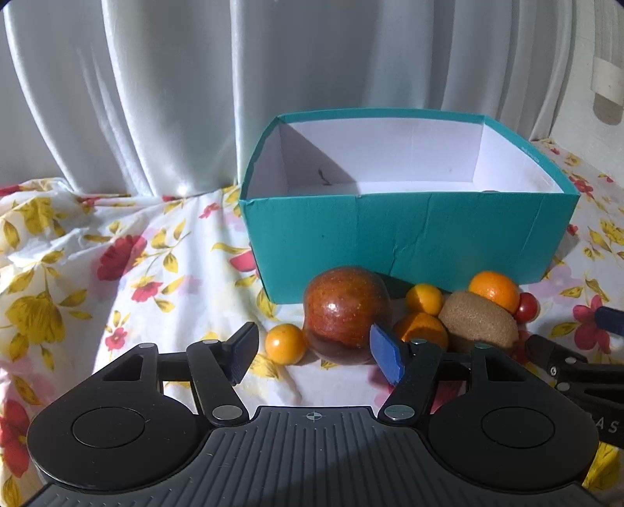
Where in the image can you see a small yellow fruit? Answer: 285,343
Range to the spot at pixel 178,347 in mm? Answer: 231 mm
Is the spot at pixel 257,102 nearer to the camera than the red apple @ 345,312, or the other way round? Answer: the red apple @ 345,312
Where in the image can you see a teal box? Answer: 410,234
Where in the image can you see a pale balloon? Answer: I don't see any pale balloon in this image.
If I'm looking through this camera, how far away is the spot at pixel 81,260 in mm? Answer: 274 mm
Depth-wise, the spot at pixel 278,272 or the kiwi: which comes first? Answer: the kiwi
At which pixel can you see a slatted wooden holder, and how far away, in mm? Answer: I can't spot any slatted wooden holder.
